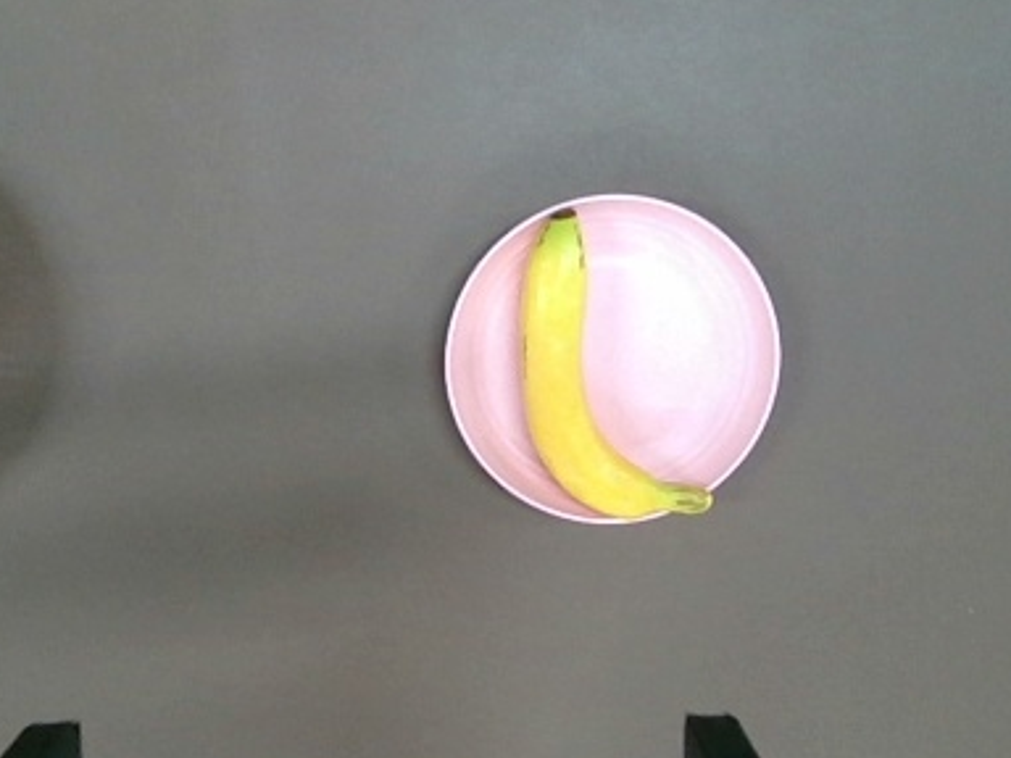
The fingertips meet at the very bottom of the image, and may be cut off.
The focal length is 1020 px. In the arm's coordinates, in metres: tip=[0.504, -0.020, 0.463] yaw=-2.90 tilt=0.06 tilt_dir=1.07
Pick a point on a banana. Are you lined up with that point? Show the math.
Banana: pixel (577, 454)
Spot straight below the gripper: (455, 346)
Gap right in the image ≈ 0.071 m
Gap up in the image ≈ -0.063 m
Image right, in the arm's axes = (cos(yaw), sin(yaw)) = (cos(-2.90), sin(-2.90)) = (-0.971, -0.239)
Image up, in the arm's axes = (-sin(yaw), cos(yaw)) = (0.239, -0.971)
Move = gap right · image right + gap up · image up = 0.071 · (-0.971, -0.239) + (-0.063) · (0.239, -0.971) = (-0.084, 0.044) m
Goal = tip + move = (0.504, -0.020) + (-0.084, 0.044) = (0.420, 0.024) m
Length of the move = √((-0.084)² + 0.044²) = 0.095 m
Lined up (within 0.02 m)? 0.095 ≥ 0.02, so no
